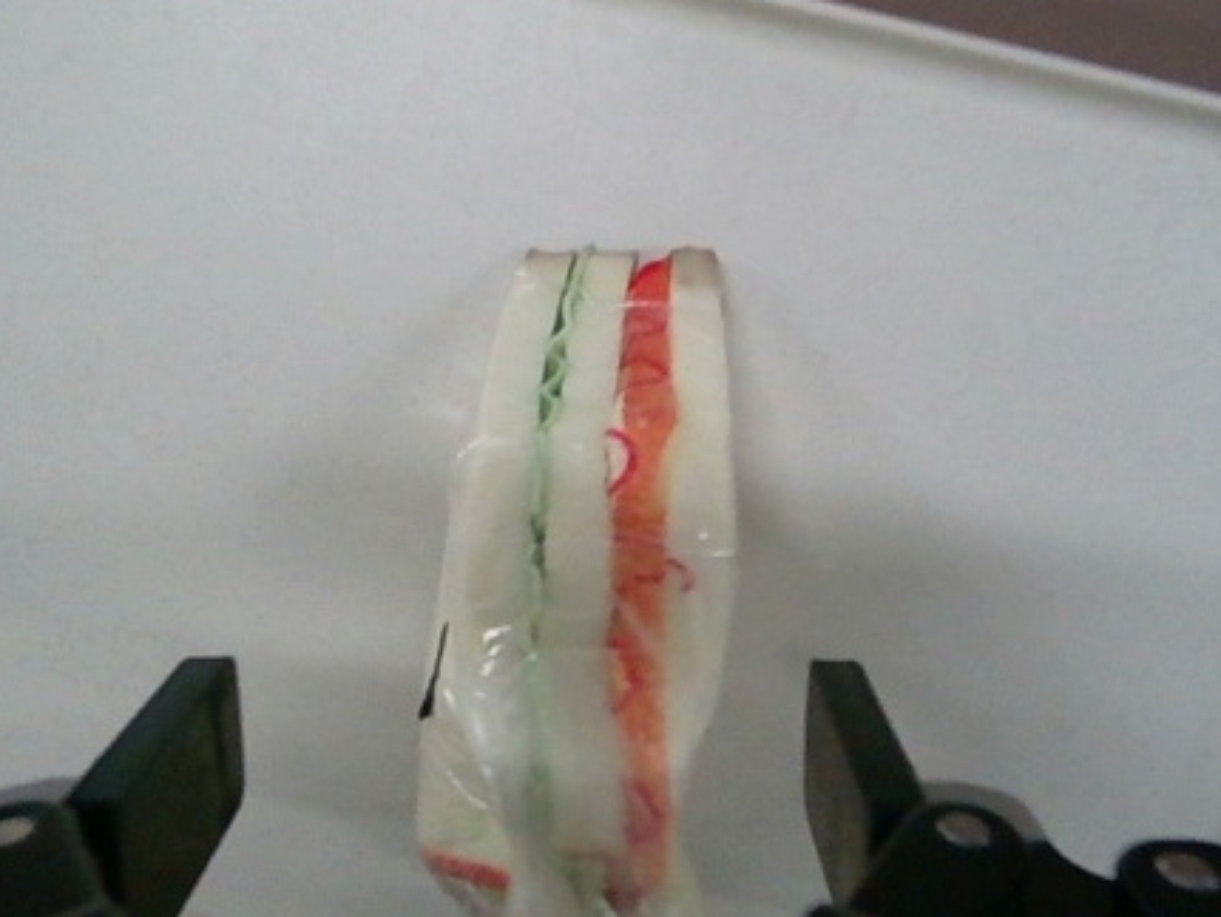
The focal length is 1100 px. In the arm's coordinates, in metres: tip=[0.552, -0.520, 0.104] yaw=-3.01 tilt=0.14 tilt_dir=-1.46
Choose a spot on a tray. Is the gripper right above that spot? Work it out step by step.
Tray: pixel (191, 149)
Spot straight below the gripper: (540, 636)
Gap right in the image ≈ -0.084 m
Gap up in the image ≈ 0.095 m
Image right, in the arm's axes = (cos(yaw), sin(yaw)) = (cos(-3.01), sin(-3.01)) = (-0.991, -0.131)
Image up, in the arm's axes = (-sin(yaw), cos(yaw)) = (0.131, -0.991)
Move = gap right * image right + gap up * image up = -0.084 * (-0.991, -0.131) + 0.095 * (0.131, -0.991) = (0.096, -0.083) m
New position = tip + move = (0.552, -0.520) + (0.096, -0.083) = (0.648, -0.603) m
Length of the move = sqrt(0.096^2 + (-0.083)^2) = 0.127 m
Lined up (within 0.02 m)? 0.127 >= 0.02, so no
